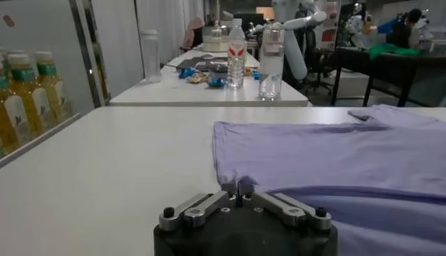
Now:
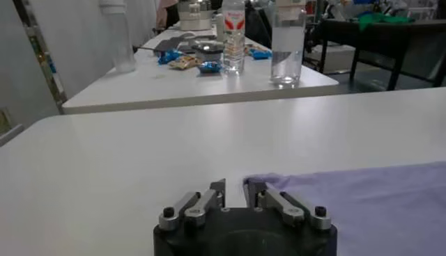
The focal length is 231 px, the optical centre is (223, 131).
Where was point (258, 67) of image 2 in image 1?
[254, 85]
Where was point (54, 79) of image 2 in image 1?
[105, 83]
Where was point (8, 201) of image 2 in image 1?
[86, 144]
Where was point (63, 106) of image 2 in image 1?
[110, 101]
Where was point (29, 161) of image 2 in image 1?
[93, 128]
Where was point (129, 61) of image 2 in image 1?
[156, 74]
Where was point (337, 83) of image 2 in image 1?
[306, 99]
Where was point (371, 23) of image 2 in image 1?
[381, 53]
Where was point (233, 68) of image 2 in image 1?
[234, 84]
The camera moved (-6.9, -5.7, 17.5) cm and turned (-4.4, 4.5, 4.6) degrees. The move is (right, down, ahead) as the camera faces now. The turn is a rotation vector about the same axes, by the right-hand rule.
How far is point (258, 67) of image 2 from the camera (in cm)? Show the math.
Match in image 1: (254, 85)
Lens distortion: small
Corrected for the turn = (254, 85) rotated by (4.4, -4.5, -4.6) degrees = (232, 65)
Disparity in x = 232 - 258 = -26 px
Pixels from centre = 232 - 223 = 9 px
Depth = (focal length × move right - pixels from centre × move ahead) / disparity = (231 × (-6.9) - 9 × 17.5) / (-26) = (-1593.9 - 157.5) / (-26) = -1751.4 / (-26) = 67.4 cm
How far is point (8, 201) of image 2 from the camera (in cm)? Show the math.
Match in image 1: (86, 144)
Lens distortion: small
Corrected for the turn = (86, 144) rotated by (4.4, -4.5, -4.6) degrees = (62, 139)
Disparity in y = 139 - 201 = -62 px
Pixels from centre = 139 - 131 = 8 px
Depth = (focal length × move down - pixels from centre × move ahead) / disparity = (231 × (-5.7) - 8 × 17.5) / (-62) = (-1316.7 - 140) / (-62) = -1456.7 / (-62) = 23.5 cm
